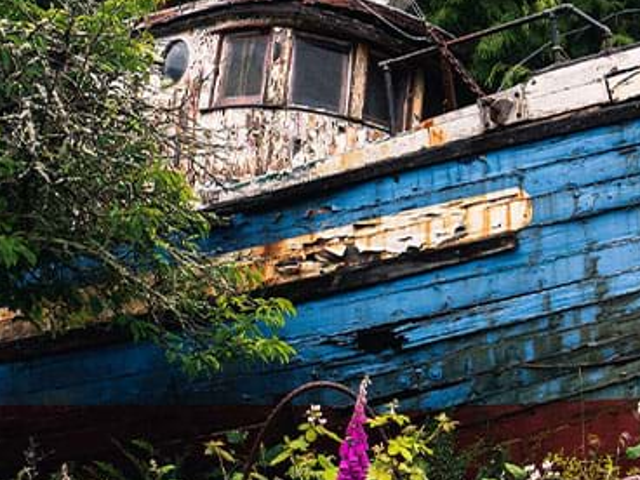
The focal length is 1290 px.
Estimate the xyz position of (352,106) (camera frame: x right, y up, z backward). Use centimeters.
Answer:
(19, 77, -750)

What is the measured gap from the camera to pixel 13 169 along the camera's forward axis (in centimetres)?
536

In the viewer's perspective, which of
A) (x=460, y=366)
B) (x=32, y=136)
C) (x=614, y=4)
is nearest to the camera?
(x=32, y=136)

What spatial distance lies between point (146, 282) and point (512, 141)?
6.08 feet

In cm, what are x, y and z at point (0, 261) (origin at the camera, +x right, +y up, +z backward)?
(-132, -9, -549)

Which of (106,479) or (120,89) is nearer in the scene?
(120,89)

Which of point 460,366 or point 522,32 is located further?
point 522,32

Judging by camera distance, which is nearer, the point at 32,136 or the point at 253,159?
the point at 32,136

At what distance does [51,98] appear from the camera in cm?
546

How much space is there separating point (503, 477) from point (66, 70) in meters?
2.55

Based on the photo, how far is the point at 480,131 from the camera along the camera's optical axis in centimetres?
623

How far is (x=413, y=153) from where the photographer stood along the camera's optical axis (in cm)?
634

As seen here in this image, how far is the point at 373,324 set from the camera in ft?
21.1

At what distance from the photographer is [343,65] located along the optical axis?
758 centimetres

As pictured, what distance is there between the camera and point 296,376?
6.68m

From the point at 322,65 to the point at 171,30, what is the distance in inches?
38.7

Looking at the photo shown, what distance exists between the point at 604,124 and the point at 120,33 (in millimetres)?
2237

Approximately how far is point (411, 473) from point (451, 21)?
343 inches

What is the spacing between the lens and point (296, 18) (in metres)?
7.47

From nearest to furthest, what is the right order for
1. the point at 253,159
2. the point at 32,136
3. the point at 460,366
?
the point at 32,136, the point at 460,366, the point at 253,159

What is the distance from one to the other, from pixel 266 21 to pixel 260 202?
4.36 ft

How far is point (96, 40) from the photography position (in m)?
5.56

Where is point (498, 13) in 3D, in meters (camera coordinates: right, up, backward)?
(1.75, 2.22, -12.63)
